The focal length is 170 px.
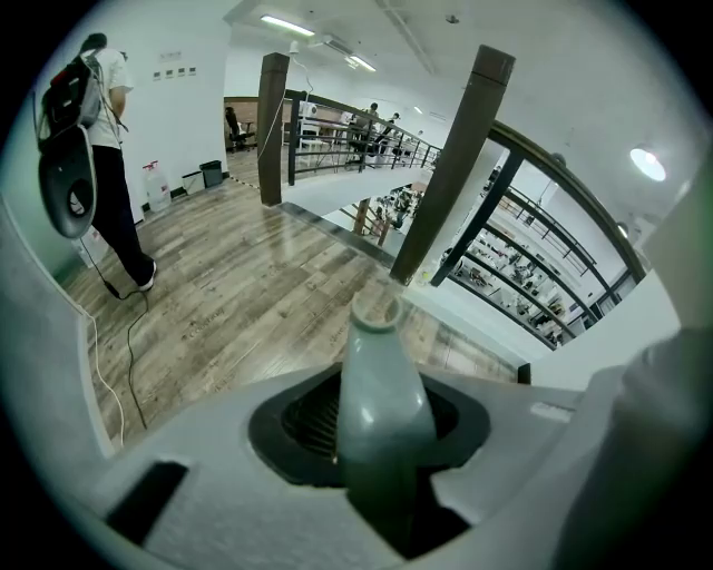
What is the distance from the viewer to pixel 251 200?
1.561 metres

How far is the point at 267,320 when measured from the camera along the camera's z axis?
2.594 ft

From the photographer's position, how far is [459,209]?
0.852 meters

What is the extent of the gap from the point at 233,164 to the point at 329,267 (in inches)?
143.58

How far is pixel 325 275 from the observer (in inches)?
42.57

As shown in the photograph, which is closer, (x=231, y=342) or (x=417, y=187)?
(x=231, y=342)

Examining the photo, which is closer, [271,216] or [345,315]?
[345,315]

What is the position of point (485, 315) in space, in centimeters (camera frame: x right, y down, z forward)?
(86.3, 23.2, 102.3)

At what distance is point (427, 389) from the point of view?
0.076 meters

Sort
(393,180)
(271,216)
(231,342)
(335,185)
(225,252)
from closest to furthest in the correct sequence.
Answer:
(231,342), (225,252), (271,216), (335,185), (393,180)

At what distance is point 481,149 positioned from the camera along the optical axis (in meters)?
0.512

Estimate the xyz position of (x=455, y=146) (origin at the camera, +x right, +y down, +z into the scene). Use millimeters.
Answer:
(401, -592, 556)

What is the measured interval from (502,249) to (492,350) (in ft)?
18.848

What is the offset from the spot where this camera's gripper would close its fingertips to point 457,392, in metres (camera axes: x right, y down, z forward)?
(0.038, 0.000, -0.044)

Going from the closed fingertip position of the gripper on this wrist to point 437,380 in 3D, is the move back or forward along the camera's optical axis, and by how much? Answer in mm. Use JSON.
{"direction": "back", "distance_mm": 30}

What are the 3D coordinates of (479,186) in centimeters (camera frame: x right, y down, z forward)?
(64.6, -53.2, 74.5)

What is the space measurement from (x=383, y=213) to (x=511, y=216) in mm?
4338

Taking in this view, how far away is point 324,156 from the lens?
256.8 cm

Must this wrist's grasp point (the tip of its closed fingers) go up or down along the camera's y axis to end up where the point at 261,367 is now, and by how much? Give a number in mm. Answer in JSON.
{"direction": "down", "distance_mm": 325}

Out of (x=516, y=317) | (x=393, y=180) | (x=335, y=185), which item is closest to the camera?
(x=516, y=317)

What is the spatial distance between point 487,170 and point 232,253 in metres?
1.665

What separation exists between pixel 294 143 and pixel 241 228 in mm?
1039

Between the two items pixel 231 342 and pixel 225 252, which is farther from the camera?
pixel 225 252

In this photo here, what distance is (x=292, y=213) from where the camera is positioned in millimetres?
1520

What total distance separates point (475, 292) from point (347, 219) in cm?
305.2

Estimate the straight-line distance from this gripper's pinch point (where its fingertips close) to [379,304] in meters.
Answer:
0.920

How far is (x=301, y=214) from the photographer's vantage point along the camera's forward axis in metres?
1.533
